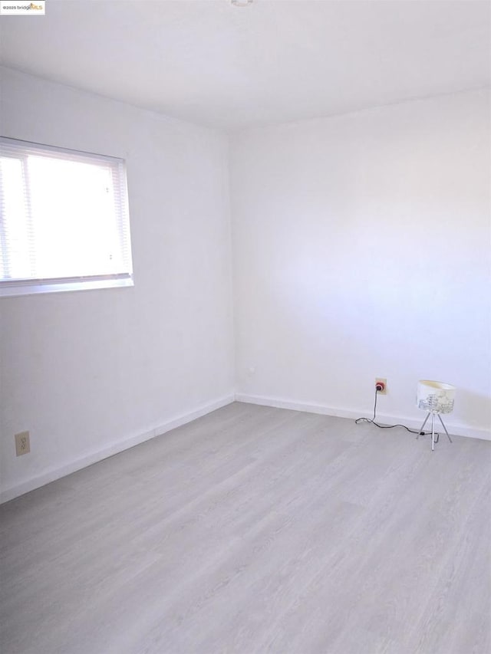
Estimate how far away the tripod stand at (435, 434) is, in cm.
344.5
